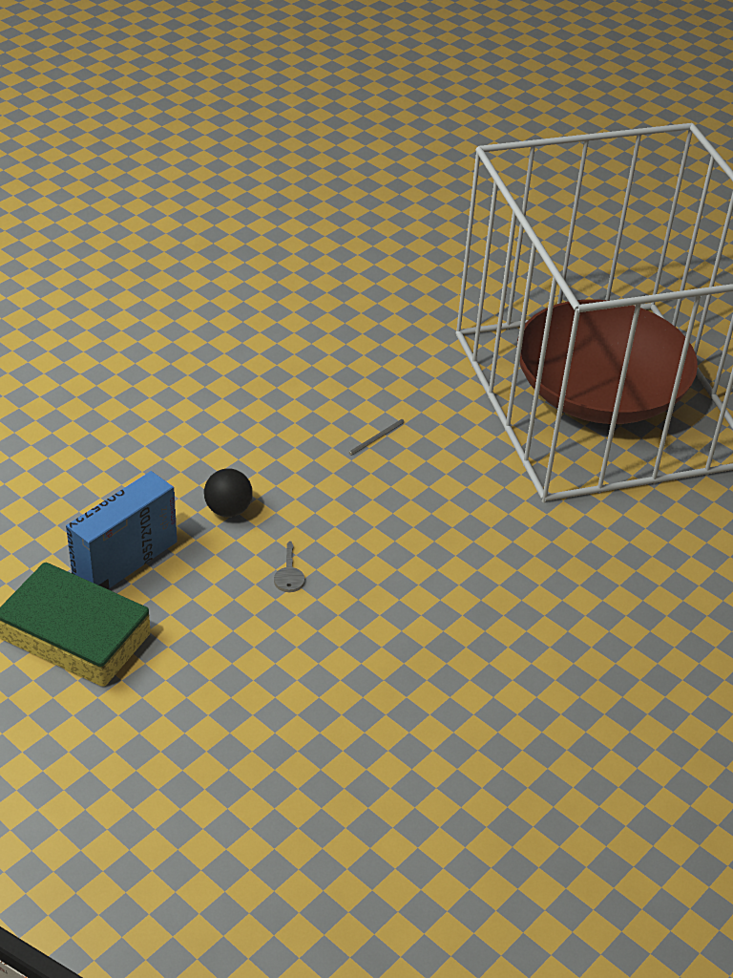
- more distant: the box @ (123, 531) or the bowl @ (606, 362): The bowl
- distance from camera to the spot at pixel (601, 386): 4.9ft
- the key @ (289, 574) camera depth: 4.2ft
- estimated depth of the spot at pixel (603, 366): 5.0ft
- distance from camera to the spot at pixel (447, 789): 3.7ft
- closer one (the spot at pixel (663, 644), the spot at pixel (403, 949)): The spot at pixel (403, 949)
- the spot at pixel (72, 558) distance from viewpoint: 4.1ft
